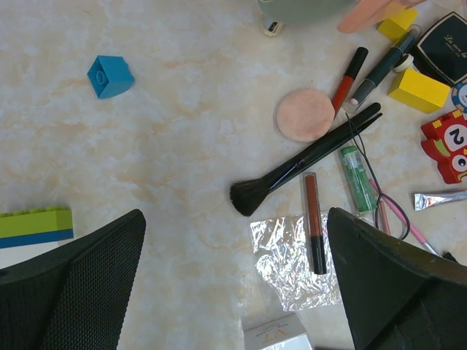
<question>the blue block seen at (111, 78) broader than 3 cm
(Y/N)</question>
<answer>Y.</answer>
